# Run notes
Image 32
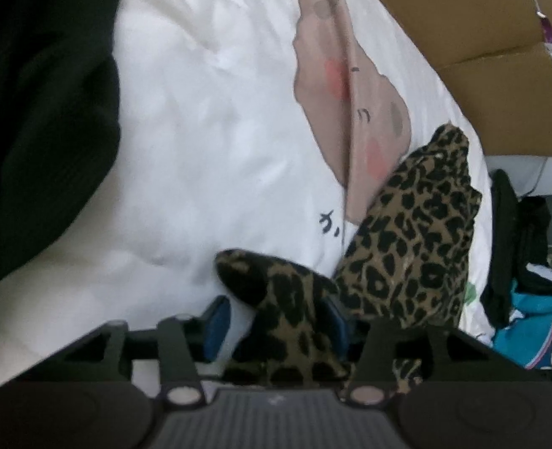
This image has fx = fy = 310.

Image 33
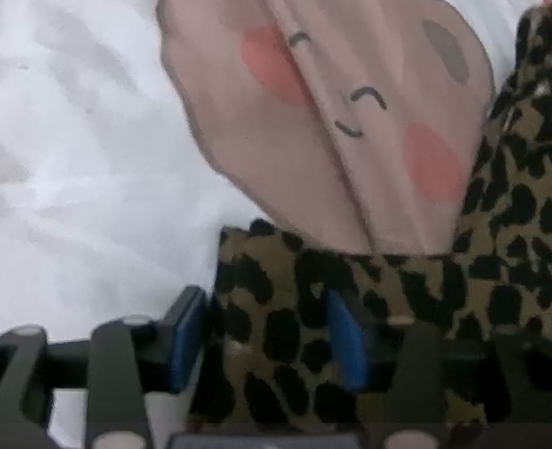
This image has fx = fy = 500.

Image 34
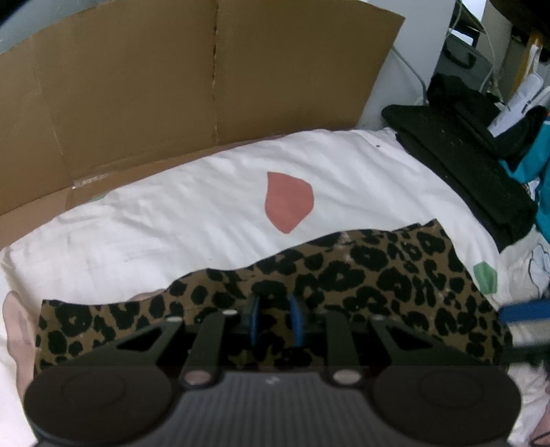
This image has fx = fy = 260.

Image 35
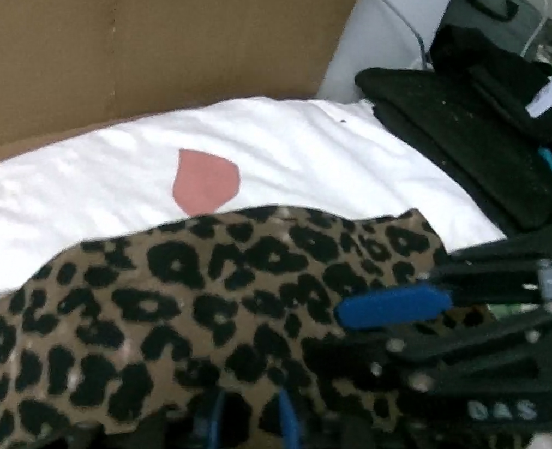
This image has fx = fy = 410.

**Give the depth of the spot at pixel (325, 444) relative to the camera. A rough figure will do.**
approximately 8 cm

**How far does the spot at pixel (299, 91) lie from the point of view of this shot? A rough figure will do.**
approximately 44 cm

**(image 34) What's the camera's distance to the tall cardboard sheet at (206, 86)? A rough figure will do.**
approximately 24 cm

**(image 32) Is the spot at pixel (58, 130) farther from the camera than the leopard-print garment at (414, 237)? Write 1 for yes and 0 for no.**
0

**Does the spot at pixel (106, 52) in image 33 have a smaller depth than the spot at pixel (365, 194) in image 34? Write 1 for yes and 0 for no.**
1

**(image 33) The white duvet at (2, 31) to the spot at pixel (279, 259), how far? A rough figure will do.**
approximately 13 cm

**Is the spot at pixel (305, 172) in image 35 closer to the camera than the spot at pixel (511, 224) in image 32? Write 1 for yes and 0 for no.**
1

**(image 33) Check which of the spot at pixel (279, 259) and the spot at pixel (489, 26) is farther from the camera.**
the spot at pixel (489, 26)

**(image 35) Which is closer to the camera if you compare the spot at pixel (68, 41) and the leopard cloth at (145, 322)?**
the leopard cloth at (145, 322)

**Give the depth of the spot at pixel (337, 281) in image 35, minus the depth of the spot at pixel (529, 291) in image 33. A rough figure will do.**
4 cm

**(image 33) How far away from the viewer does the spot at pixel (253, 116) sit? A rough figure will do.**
approximately 18 cm

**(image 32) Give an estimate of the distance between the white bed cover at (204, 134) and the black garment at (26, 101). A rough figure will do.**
approximately 9 cm

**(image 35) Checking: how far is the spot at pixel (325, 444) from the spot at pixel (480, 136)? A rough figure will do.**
approximately 46 cm

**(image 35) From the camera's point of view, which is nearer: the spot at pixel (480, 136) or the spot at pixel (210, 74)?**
the spot at pixel (210, 74)

